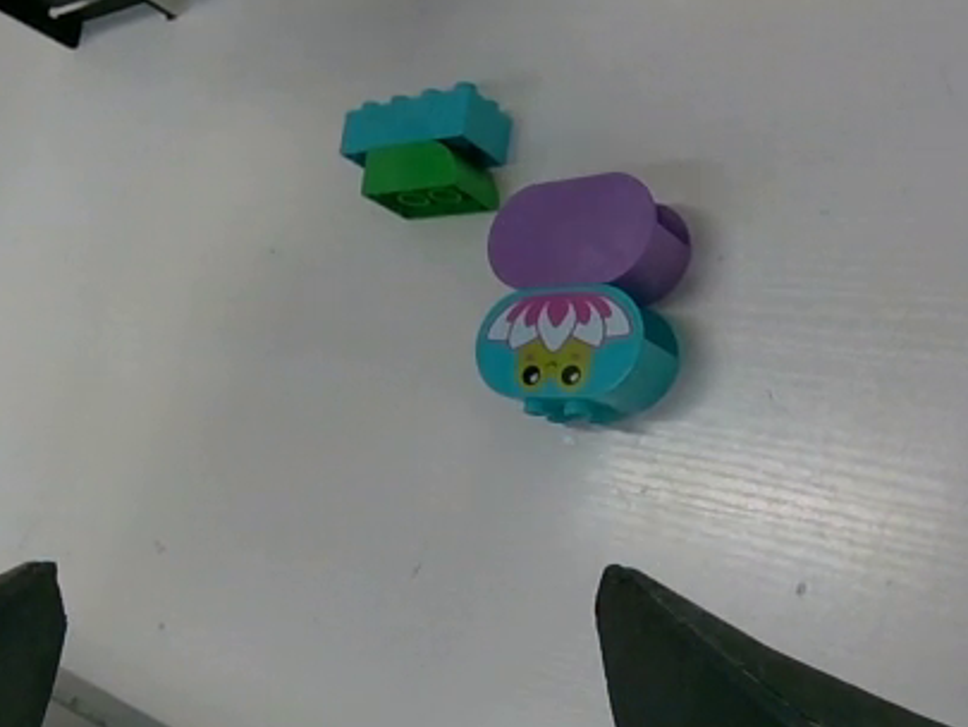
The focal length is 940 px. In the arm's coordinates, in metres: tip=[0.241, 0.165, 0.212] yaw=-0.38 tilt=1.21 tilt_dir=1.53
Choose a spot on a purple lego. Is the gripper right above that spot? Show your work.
Purple lego: at (572, 233)
Spot straight below the gripper: (755, 628)
Gap right in the picture ≈ -0.037 m
Gap up in the picture ≈ 0.131 m
Picture right, in the arm's axes = (cos(yaw), sin(yaw)) = (cos(-0.38), sin(-0.38)) = (0.929, -0.371)
Picture up, in the arm's axes = (-sin(yaw), cos(yaw)) = (0.371, 0.929)
Move = gap right × picture right + gap up × picture up = -0.037 × (0.929, -0.371) + 0.131 × (0.371, 0.929) = (0.014, 0.135) m
Target = tip + move = (0.241, 0.165) + (0.014, 0.135) = (0.255, 0.300) m
Length of the move = √(0.014² + 0.135²) = 0.136 m
Lined up (within 0.02 m)? 0.136 ≥ 0.02, so no
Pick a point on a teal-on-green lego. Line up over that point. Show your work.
Teal-on-green lego: at (455, 115)
Spot straight below the gripper: (755, 628)
Gap right in the picture ≈ -0.083 m
Gap up in the picture ≈ 0.193 m
Picture right, in the arm's axes = (cos(yaw), sin(yaw)) = (cos(-0.38), sin(-0.38)) = (0.929, -0.371)
Picture up, in the arm's axes = (-sin(yaw), cos(yaw)) = (0.371, 0.929)
Move = gap right × picture right + gap up × picture up = -0.083 × (0.929, -0.371) + 0.193 × (0.371, 0.929) = (-0.006, 0.210) m
Target = tip + move = (0.241, 0.165) + (-0.006, 0.210) = (0.235, 0.375) m
Length of the move = √((-0.006)² + 0.210²) = 0.210 m
Lined up before moving (within 0.02 m)? 0.210 ≥ 0.02, so no
